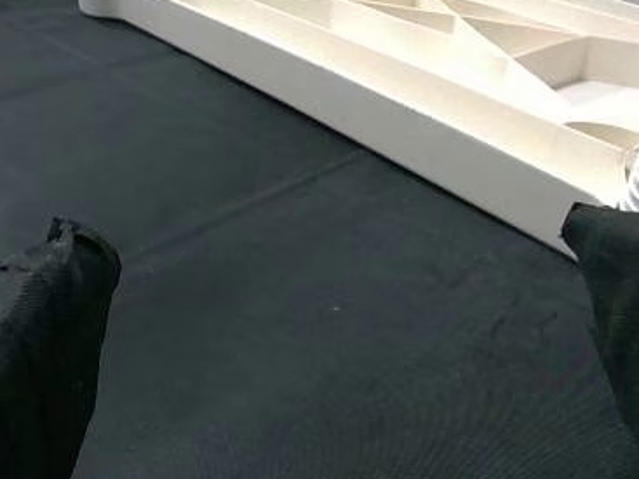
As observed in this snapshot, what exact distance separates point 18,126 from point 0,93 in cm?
5.1

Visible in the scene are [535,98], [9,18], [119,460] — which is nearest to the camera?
[119,460]

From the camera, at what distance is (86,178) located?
340mm

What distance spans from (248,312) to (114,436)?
0.229 ft

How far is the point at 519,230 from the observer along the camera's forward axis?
34.6cm

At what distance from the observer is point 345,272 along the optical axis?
0.956 ft

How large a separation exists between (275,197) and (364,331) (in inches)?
3.94

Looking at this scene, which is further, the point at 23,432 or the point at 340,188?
the point at 340,188

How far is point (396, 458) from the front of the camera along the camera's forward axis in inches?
8.48

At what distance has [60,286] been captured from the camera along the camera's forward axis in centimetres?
8.3

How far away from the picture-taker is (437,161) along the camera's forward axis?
0.369 meters

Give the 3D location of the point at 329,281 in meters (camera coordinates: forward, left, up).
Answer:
(0.286, -0.005, -0.016)

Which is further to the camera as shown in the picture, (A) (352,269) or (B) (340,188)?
(B) (340,188)

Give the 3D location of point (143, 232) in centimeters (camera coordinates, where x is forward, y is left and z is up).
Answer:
(30.4, 7.5, 0.3)

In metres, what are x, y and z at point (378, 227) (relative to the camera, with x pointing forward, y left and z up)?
(0.325, -0.027, 0.006)

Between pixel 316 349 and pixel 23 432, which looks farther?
pixel 316 349

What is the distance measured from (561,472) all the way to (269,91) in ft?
0.997

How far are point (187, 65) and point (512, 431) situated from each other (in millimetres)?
343

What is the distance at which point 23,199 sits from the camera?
0.318m

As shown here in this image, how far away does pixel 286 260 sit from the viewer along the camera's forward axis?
29.5 centimetres

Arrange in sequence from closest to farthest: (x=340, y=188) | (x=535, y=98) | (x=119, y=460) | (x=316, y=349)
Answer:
1. (x=119, y=460)
2. (x=316, y=349)
3. (x=340, y=188)
4. (x=535, y=98)

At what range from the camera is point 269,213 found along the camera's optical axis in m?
0.325
